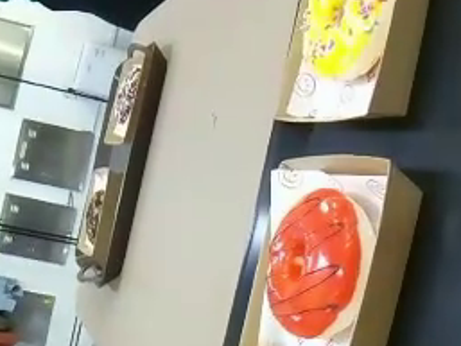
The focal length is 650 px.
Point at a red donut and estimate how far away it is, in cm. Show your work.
Location: (321, 241)
Opposite edges: (301, 336), (333, 189)
Size in pixels = √((333 − 301)² + (336 − 189)²) = 150 px
Physical size ≈ 8.9 cm
Distance from the camera = focal length × physical size ÷ size in pixels = 650 × 8.9 ÷ 150 = 38.6 cm
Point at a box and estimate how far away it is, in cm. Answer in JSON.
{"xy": [381, 95], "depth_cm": 35.9}
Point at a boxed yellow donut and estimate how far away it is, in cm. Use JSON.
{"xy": [354, 51], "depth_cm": 38.4}
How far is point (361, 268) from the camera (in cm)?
34.7
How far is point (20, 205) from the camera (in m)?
4.426
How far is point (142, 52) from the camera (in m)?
0.968
